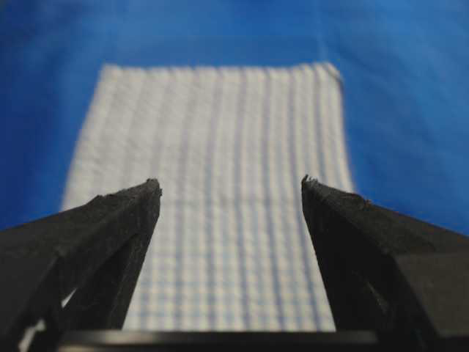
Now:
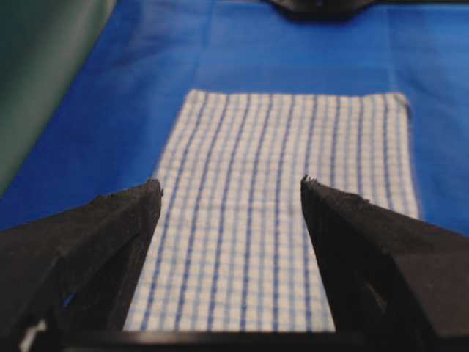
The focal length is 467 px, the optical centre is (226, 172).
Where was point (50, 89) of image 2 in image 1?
out of view
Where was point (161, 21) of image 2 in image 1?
out of view
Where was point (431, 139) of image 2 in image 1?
[363, 115]
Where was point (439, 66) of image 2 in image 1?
[367, 33]
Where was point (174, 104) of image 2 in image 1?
[88, 83]
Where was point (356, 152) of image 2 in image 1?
[288, 132]
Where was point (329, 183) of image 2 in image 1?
[262, 169]
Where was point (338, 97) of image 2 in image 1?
[267, 71]
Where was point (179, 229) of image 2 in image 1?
hidden
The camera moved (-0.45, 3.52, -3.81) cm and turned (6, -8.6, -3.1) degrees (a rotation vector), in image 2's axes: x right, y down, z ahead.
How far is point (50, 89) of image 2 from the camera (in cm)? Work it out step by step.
In image 1: out of view, so can't triangulate
Depth ~ 58.5 cm
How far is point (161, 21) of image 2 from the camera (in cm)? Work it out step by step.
In image 1: out of view, so can't triangulate
Depth ~ 73.7 cm
